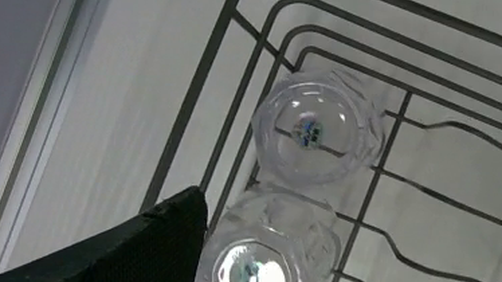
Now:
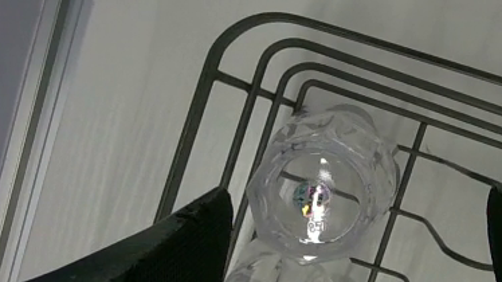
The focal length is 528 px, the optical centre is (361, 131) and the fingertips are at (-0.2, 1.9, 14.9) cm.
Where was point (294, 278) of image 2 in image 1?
[288, 213]
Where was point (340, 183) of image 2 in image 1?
[335, 124]
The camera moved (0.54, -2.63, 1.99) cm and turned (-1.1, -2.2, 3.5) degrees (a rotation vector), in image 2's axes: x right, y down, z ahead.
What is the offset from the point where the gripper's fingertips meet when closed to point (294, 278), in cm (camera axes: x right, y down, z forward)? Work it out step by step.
In image 1: (288, 213)
Lens distortion: small
With the camera's turn undone = (288, 213) rotated by (1.1, 2.2, -3.5) degrees = (314, 206)
Parallax in y = 206 − 278 = -72 px
Pixels from centre = 206 − 131 = 75 px
Depth = (focal length × move down − pixels from centre × move ahead) ÷ parallax = (528 × (-2.63) − 75 × 1.99) ÷ (-72) = (-1388.64 − 149.25) ÷ (-72) = -1537.89 ÷ (-72) = 21.4 cm
Right of the camera = (x − centre x) × depth ÷ focal length = (294 − 361) × 21.4 ÷ 528 = -2.7 cm
Down from the camera = (y − centre y) × depth ÷ focal length = (278 − 131) × 21.4 ÷ 528 = 6.0 cm
Offset = (right, down, depth) − fingertips = (-2.7, 6.0, 21.4) − (-0.2, 1.9, 14.9) = (-2.5, 4.1, 6.5) cm
Between the fingers? no
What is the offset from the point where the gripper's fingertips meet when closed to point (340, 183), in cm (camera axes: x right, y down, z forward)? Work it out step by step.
In image 1: (335, 124)
Lens distortion: small
With the camera's turn undone = (335, 124) rotated by (1.1, 2.2, -3.5) degrees = (355, 115)
Parallax in y = 115 − 183 = -68 px
Pixels from centre = 115 − 131 = -16 px
Depth = (focal length × move down − pixels from centre × move ahead) ÷ parallax = (528 × (-2.63) − (-16) × 1.99) ÷ (-68) = (-1388.64 − (-31.84)) ÷ (-68) = -1356.8 ÷ (-68) = 20.0 cm
Right of the camera = (x − centre x) × depth ÷ focal length = (340 − 361) × 20.0 ÷ 528 = -0.8 cm
Down from the camera = (y − centre y) × depth ÷ focal length = (183 − 131) × 20.0 ÷ 528 = 2.0 cm
Offset = (right, down, depth) − fingertips = (-0.8, 2.0, 20.0) − (-0.2, 1.9, 14.9) = (-0.6, 0.1, 5.1) cm
Between the fingers? no
